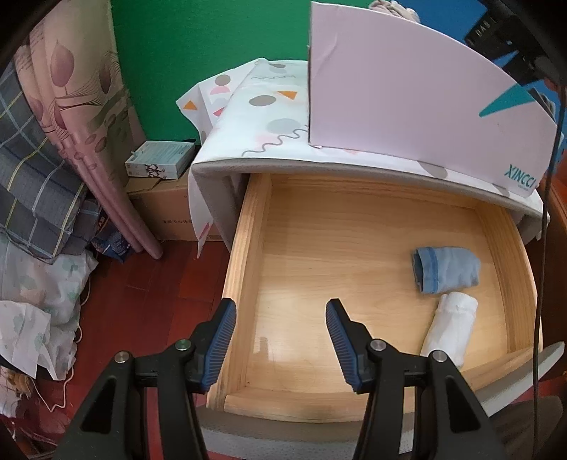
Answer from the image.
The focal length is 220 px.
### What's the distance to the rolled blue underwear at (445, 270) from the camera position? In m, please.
0.203 m

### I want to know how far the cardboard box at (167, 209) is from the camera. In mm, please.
525 mm

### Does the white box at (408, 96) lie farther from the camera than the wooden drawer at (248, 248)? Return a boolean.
false

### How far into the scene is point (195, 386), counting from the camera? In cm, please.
6.1 cm

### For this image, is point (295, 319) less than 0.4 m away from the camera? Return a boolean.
true

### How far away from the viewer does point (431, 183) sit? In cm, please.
14.3 cm

